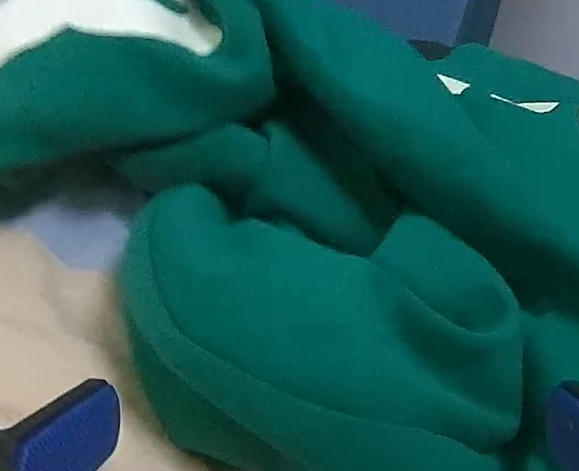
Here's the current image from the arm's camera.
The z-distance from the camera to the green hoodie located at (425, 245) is 23 cm.
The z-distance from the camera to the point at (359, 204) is 28 cm.
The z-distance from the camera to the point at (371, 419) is 17 cm.
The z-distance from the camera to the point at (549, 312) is 23 cm.
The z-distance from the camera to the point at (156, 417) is 21 cm.
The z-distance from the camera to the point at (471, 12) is 196 cm.
